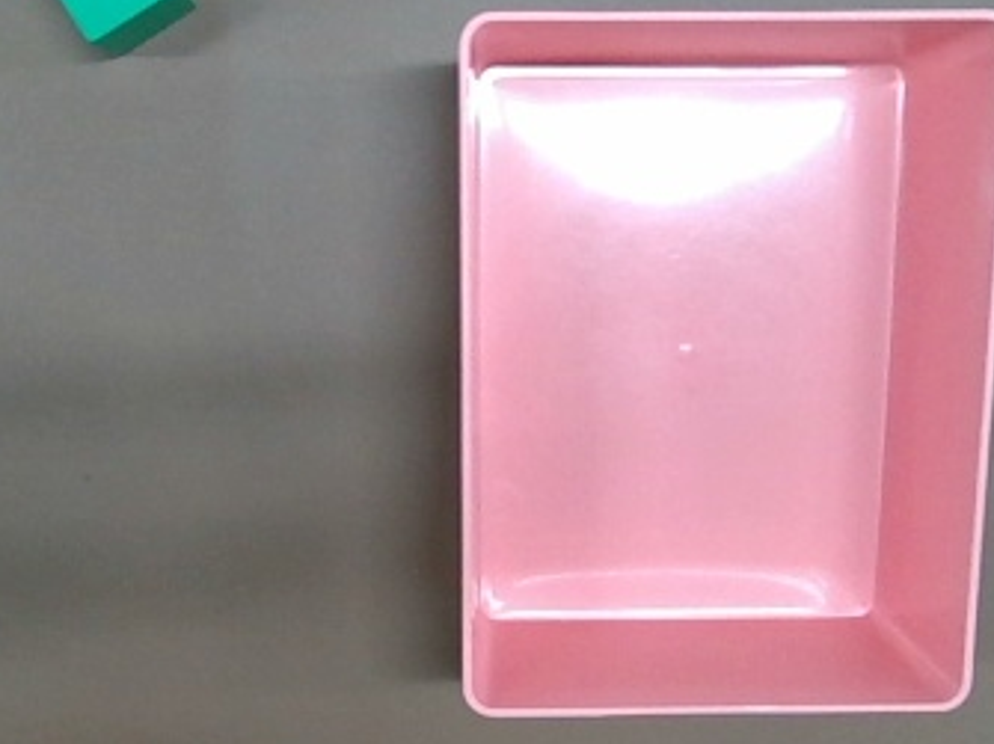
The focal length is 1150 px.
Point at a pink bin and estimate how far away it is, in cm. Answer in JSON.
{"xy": [734, 214], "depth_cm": 59.9}
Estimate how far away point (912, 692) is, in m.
0.56
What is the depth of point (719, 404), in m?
0.62
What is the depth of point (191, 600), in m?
0.64
